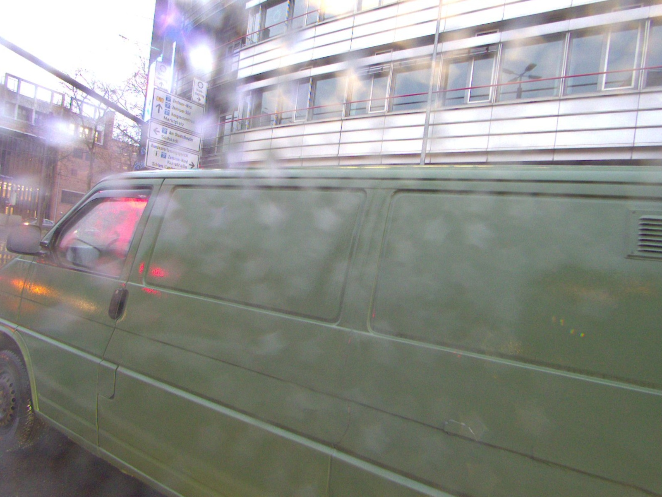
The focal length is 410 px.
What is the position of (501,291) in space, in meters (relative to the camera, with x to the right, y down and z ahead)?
(0.49, 0.12, 1.21)

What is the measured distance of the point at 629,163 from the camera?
1263 mm

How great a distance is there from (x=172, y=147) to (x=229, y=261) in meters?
15.5

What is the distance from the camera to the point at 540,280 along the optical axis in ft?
4.19

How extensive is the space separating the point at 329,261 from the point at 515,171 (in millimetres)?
736

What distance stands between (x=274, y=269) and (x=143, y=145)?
15.5m

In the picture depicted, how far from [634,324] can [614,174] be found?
0.44 metres

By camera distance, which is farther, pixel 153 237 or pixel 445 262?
pixel 153 237

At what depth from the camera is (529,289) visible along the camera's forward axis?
1.17 metres

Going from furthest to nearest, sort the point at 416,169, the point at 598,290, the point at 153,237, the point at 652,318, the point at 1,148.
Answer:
the point at 1,148 > the point at 153,237 > the point at 416,169 > the point at 598,290 > the point at 652,318

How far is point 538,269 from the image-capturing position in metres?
1.33

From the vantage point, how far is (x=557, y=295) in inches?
45.1

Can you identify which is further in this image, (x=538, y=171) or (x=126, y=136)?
(x=126, y=136)

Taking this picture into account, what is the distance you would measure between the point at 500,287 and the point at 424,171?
0.56 meters

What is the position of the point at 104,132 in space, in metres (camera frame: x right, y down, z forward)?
(-8.14, -4.00, 14.41)

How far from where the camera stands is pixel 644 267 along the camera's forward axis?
118 cm

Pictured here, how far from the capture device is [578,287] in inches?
49.4

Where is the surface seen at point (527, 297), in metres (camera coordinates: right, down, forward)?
(0.56, 0.13, 1.19)

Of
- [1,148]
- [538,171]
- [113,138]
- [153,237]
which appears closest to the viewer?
[538,171]

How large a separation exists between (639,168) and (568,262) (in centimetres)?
39

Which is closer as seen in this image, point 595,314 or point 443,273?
point 595,314

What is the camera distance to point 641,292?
1086 mm

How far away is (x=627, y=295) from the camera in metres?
1.20
